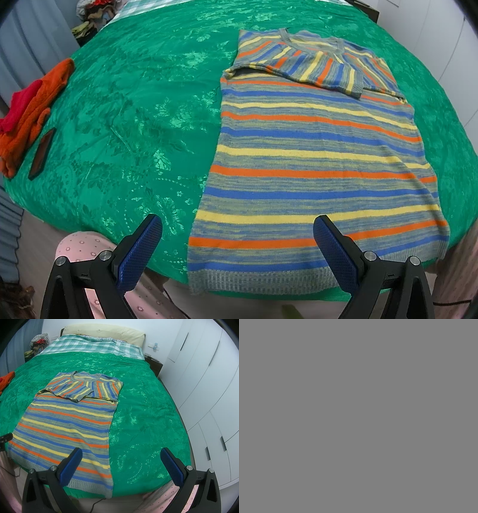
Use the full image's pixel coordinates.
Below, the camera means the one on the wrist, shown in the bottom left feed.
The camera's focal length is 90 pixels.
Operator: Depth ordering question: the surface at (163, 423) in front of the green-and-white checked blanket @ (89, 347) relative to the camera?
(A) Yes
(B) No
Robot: (A) Yes
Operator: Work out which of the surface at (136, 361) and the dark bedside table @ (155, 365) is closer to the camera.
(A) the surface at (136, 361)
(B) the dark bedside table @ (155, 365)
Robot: (A) the surface at (136, 361)
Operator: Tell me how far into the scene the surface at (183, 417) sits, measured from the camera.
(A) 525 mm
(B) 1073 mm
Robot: (B) 1073 mm
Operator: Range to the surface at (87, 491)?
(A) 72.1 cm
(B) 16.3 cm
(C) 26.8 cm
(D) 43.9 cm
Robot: (B) 16.3 cm
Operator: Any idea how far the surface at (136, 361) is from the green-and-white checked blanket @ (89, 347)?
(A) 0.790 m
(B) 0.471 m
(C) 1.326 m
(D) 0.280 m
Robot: (A) 0.790 m
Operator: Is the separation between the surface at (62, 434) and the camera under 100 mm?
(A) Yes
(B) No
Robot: (B) No
